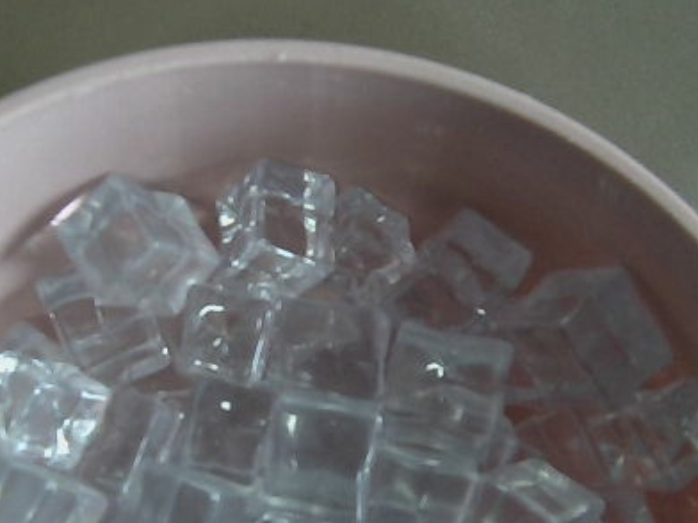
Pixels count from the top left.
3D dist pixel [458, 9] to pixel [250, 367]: 0.123 m.
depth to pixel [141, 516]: 0.170 m.
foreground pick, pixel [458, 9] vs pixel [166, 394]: Pixel [166, 394].
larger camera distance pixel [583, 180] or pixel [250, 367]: Pixel [250, 367].
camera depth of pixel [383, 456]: 0.169 m.
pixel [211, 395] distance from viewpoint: 0.173 m.
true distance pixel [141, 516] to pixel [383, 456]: 0.053 m.
